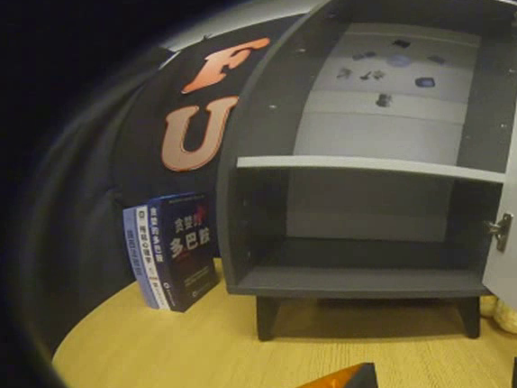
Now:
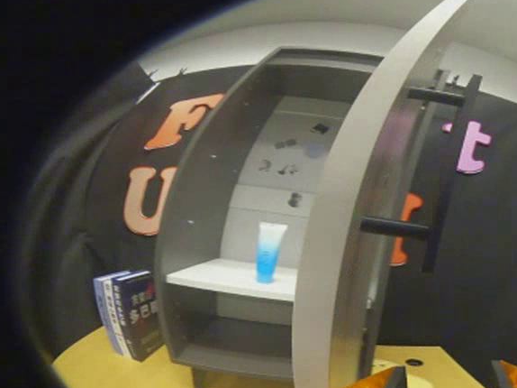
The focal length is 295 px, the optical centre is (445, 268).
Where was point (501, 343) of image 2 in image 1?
out of view
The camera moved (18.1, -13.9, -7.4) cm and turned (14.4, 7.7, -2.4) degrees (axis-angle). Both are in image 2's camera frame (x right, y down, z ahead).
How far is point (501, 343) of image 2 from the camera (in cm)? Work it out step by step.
Match in image 1: out of view, so can't triangulate
Depth ≈ 130.1 cm
